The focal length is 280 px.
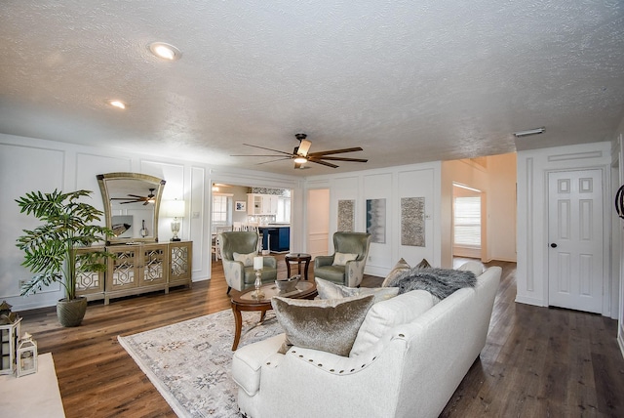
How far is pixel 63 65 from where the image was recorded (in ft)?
6.34

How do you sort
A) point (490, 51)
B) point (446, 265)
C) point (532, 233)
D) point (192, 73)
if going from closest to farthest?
point (490, 51) → point (192, 73) → point (532, 233) → point (446, 265)

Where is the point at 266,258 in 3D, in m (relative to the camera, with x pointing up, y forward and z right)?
(-0.80, 4.49, -0.74)

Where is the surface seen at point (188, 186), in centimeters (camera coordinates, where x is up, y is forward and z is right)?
(44, 531, -237)

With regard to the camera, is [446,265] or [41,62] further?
[446,265]

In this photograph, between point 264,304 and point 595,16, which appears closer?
point 595,16

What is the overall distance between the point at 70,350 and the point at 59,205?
168 cm

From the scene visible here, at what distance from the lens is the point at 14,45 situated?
66.6 inches

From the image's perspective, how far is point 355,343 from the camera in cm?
141

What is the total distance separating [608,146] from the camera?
12.1 ft

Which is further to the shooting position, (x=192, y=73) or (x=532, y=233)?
(x=532, y=233)

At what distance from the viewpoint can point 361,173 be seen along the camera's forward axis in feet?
21.1

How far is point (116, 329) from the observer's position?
3.13 meters

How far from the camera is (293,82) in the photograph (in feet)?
7.07

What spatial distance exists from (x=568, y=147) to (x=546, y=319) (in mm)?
2424

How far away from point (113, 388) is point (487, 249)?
871 centimetres

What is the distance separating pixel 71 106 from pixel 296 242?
5.53m

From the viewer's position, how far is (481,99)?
2.43 meters

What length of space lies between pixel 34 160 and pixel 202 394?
162 inches

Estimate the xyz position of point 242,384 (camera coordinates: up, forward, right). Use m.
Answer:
(-1.05, 1.65, -0.42)

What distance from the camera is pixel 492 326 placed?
3.37 metres

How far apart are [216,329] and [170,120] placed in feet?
7.84

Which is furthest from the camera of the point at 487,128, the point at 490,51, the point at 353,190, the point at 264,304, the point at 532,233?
the point at 353,190
